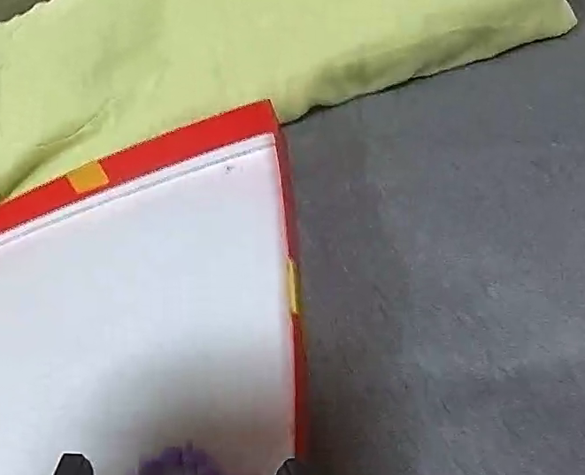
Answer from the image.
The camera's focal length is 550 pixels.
- Estimate the camera's range to the spot at pixel (273, 267). Use mm. Just the number.
= 246
- Compare the depth of the spot at pixel (4, 290) and the spot at pixel (169, 21). Which is farther?
= spot at pixel (169, 21)
- Compared with the spot at pixel (495, 328), is the spot at pixel (391, 92) farther from the camera? Yes or no?
= Yes.
- What is the distance between the camera and the spot at pixel (386, 134)? Use mm. Just the number.
= 308
- For this image, determine the depth of the spot at pixel (263, 206). Use mm. Just the number.
= 278
- how far is the spot at pixel (273, 267) from the spot at pixel (495, 328) in real life
Use mm. Just the number.
= 101
